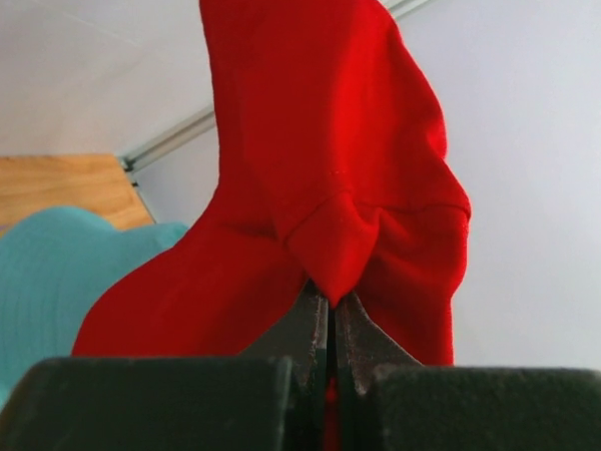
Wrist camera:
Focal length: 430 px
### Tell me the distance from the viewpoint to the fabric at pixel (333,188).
4.8 in.

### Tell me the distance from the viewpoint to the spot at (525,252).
30.3 in.

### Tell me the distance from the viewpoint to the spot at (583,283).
30.0 in.

